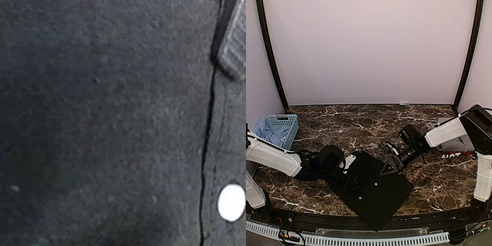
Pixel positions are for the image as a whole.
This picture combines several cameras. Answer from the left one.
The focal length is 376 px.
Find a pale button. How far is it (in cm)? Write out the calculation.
Pixel: (231, 201)
Opposite edges: (232, 183), (232, 221)
Apparent size = 221 - 183 = 38 px
Physical size ~ 1.3 cm
Depth = focal length * physical size / apparent size = 376 * 1.3 / 38 = 12.9 cm
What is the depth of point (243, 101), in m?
0.14
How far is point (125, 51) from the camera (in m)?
0.11
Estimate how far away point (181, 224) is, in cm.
11.5
